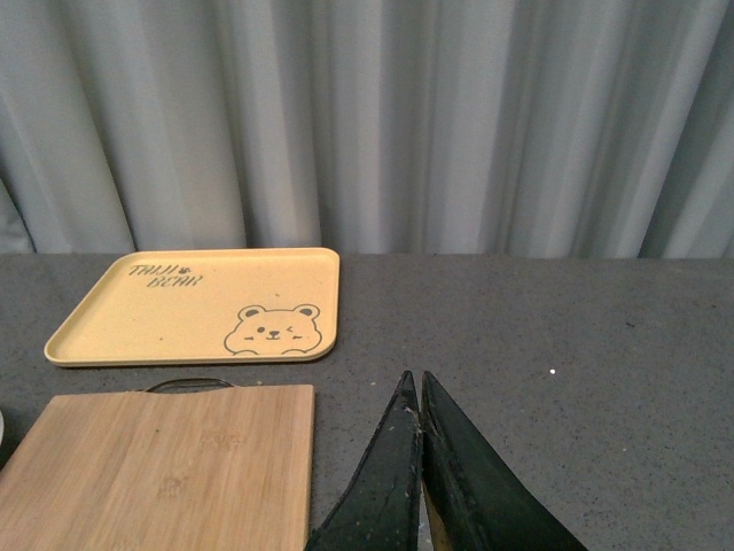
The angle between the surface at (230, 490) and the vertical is 82 deg.
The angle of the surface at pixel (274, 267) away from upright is 90 deg.
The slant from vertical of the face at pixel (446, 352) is 90 deg.
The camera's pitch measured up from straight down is 59 deg.
